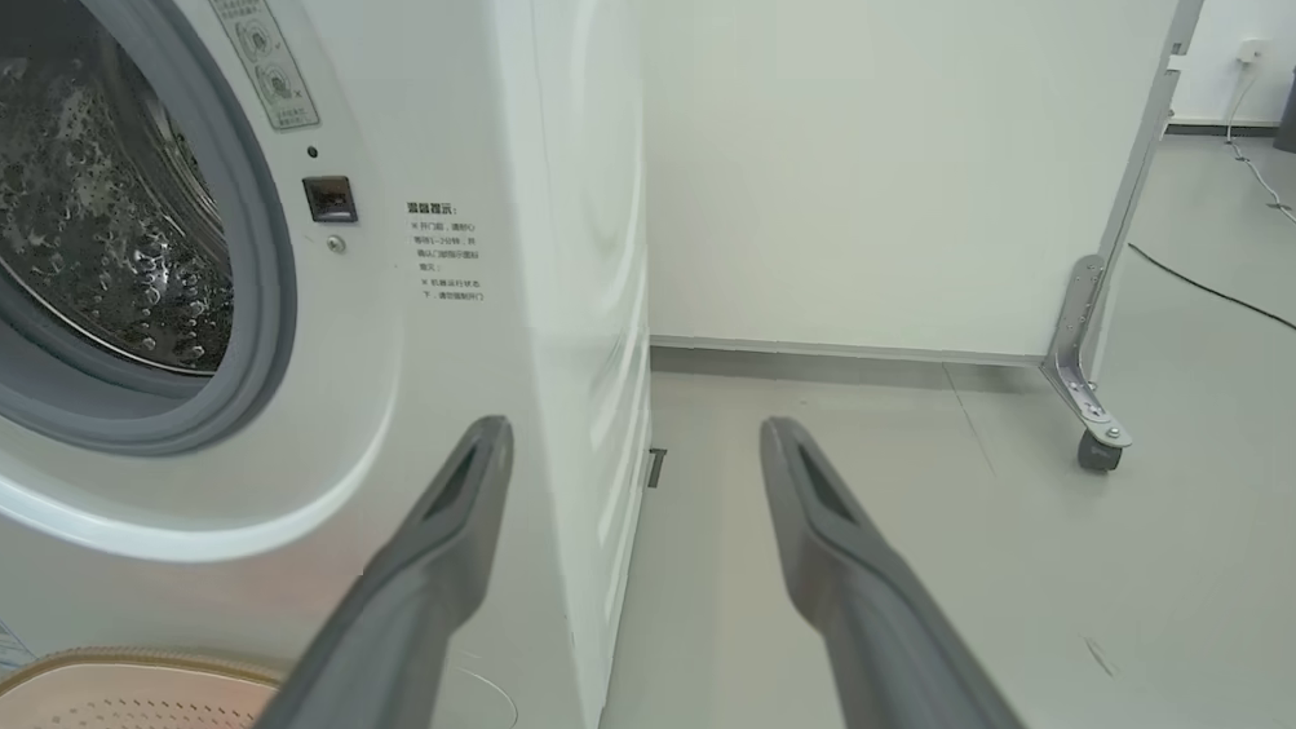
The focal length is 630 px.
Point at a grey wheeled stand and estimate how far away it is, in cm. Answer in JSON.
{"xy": [1102, 447], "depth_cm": 77.4}
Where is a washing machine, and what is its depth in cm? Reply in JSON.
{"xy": [217, 180], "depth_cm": 28.7}
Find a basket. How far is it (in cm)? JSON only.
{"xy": [79, 723], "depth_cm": 46.6}
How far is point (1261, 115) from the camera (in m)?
2.346
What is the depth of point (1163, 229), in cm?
153.6
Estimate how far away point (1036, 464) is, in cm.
81.9
